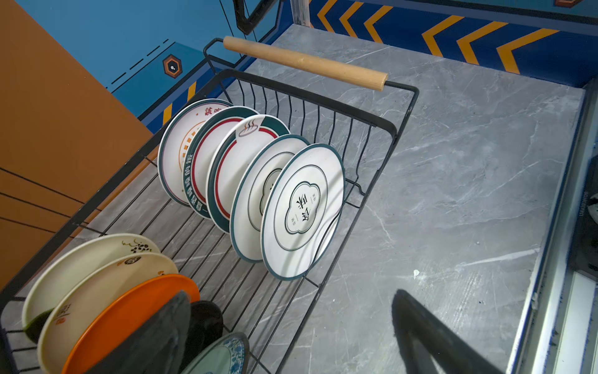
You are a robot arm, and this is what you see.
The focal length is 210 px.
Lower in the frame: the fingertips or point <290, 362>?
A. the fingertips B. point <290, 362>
B.
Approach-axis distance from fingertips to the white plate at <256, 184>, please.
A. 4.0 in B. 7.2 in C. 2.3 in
B.
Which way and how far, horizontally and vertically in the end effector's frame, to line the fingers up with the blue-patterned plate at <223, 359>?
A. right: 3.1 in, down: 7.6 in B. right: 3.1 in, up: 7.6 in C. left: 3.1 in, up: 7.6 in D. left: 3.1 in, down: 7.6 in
D.
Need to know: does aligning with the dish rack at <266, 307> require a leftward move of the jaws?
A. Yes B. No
A.
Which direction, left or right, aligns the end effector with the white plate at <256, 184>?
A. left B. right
A.
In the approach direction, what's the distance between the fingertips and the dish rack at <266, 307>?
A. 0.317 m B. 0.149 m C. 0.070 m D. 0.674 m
B.
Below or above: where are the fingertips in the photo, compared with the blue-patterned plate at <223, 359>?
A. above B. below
A.
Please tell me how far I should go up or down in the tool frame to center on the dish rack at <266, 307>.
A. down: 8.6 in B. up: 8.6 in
A.
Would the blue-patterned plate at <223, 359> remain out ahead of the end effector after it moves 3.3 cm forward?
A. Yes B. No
A.
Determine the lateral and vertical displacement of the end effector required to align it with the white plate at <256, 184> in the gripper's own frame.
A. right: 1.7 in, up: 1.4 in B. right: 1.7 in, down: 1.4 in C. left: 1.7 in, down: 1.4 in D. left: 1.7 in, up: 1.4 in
C.
